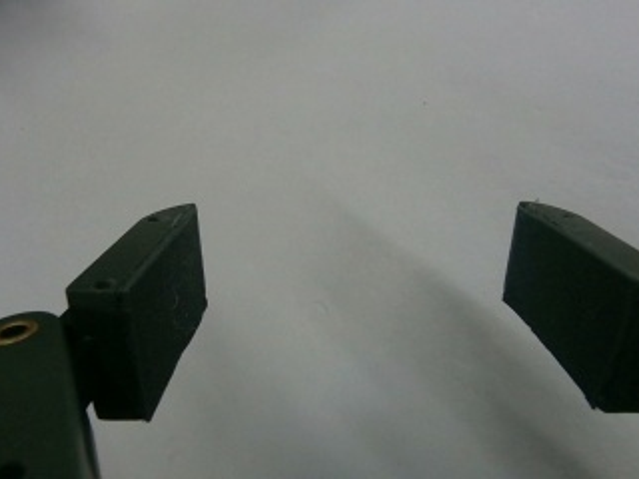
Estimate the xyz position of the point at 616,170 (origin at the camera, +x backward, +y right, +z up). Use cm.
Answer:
(-13.4, 9.3, 2.2)

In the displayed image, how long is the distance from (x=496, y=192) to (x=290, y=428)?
9.9cm

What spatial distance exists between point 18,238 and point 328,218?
0.479 feet

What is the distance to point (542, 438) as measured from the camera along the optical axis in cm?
10.9

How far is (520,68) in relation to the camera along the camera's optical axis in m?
0.16

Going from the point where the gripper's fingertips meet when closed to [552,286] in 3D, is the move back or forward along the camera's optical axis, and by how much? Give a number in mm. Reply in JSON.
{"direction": "back", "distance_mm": 25}

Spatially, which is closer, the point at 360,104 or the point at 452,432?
the point at 452,432

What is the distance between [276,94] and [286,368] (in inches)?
4.63

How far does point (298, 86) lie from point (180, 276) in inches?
4.97

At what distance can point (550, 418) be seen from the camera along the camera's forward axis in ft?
0.36

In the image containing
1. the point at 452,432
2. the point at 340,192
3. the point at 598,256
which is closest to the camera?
the point at 598,256

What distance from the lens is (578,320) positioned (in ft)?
0.27

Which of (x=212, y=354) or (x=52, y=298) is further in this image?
(x=52, y=298)

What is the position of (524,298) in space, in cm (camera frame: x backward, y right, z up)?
(-9.7, 4.6, -1.3)

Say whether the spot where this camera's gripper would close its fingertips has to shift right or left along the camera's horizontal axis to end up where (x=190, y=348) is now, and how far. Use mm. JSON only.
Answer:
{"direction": "left", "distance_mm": 54}

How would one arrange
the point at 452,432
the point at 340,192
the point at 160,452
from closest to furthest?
the point at 452,432
the point at 160,452
the point at 340,192

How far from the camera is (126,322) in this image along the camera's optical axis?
0.07m

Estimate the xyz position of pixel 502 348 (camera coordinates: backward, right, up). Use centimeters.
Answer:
(-12.1, 5.2, -3.1)

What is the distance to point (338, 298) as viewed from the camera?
142 mm

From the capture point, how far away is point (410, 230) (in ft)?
0.47

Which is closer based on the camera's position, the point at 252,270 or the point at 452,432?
the point at 452,432

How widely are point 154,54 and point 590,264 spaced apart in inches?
8.97

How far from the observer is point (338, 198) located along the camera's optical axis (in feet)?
0.52

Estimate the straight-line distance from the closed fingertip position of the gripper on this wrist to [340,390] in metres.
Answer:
0.04

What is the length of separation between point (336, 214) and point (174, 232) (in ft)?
0.25

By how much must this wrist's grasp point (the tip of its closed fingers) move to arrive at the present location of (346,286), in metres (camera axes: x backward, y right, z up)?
(-0.031, -0.001, -0.007)

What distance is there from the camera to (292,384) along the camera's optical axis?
0.13 m
